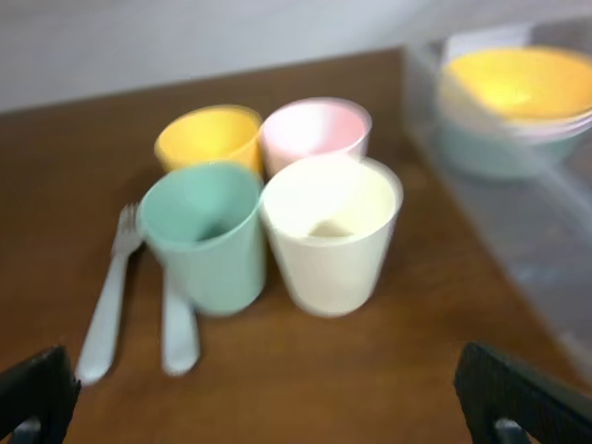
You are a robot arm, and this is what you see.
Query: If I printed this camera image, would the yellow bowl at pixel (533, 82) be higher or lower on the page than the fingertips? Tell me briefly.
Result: The yellow bowl at pixel (533, 82) is higher in the camera image.
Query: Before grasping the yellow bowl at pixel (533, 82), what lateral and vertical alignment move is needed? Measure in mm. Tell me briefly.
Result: It needs 240 mm to the right and 29 mm up.
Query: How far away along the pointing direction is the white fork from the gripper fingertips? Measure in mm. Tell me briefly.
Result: Around 125 mm forward.
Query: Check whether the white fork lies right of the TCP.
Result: No
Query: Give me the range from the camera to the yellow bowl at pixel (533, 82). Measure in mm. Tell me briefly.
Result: Roughly 362 mm.
